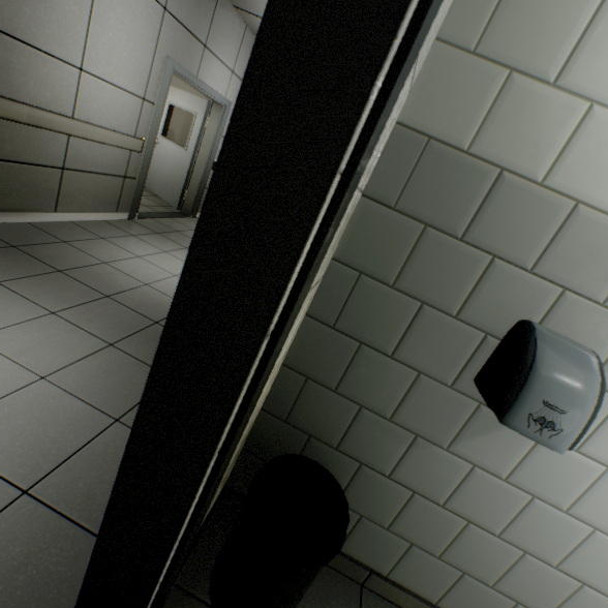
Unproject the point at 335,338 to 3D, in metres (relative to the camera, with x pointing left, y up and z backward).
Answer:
(-0.13, -0.14, -1.33)

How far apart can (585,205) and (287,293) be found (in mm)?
1030

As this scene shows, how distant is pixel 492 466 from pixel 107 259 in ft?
12.2

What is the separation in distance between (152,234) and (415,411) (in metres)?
4.50

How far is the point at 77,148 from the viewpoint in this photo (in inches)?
142

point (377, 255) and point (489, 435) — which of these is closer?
point (377, 255)

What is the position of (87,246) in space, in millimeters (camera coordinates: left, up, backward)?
(2319, 620, -3549)

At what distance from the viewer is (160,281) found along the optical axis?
3528 millimetres

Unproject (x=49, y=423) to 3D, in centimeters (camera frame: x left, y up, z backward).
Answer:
(128, -60, -168)

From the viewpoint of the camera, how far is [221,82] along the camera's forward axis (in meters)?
5.36

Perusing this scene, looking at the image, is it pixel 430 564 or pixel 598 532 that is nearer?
pixel 598 532

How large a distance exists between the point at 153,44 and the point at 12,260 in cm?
299

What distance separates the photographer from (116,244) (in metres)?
3.90

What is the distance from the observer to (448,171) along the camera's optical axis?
3.56ft

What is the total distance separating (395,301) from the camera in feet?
4.06

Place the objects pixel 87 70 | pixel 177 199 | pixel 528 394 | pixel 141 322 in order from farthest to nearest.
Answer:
pixel 177 199 → pixel 87 70 → pixel 141 322 → pixel 528 394

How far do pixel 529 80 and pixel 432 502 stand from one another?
1585 mm

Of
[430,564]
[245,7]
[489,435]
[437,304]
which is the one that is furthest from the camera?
[245,7]

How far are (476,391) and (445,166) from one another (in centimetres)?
82

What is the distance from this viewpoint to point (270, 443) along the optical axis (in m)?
1.54

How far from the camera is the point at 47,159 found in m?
3.38

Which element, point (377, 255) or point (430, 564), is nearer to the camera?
point (377, 255)

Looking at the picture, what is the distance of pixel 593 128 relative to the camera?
97cm
